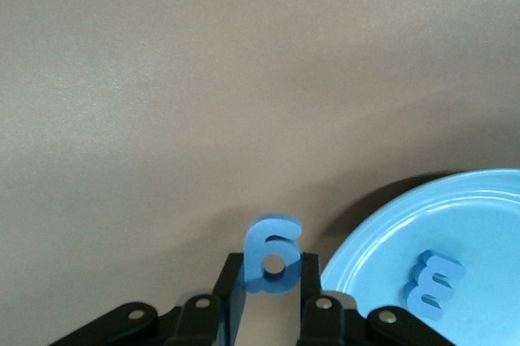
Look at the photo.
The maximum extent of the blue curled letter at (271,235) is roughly 1.3 inches.
